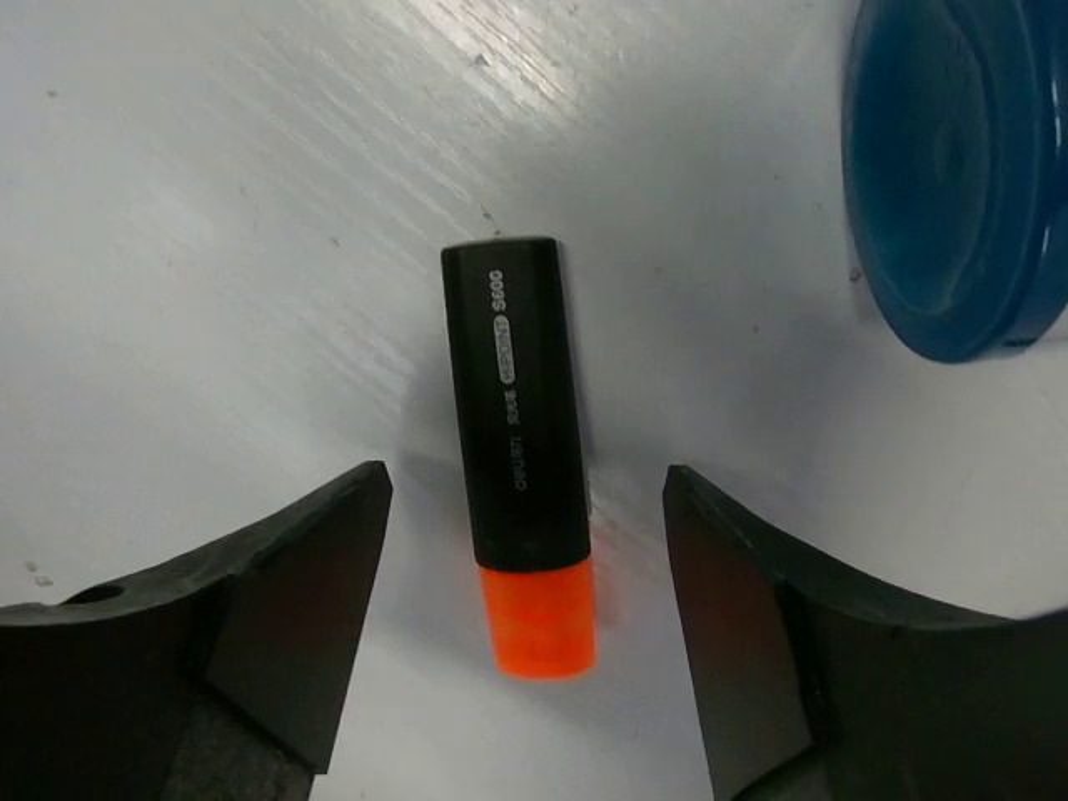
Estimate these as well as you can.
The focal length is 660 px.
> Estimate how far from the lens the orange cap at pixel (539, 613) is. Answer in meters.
It's roughly 0.150 m from the lens.
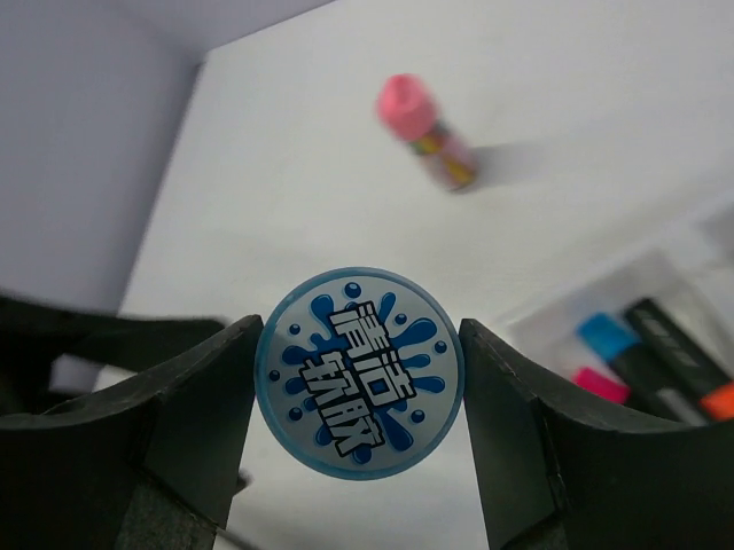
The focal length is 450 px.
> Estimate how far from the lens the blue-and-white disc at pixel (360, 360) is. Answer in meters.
It's roughly 0.129 m from the lens.
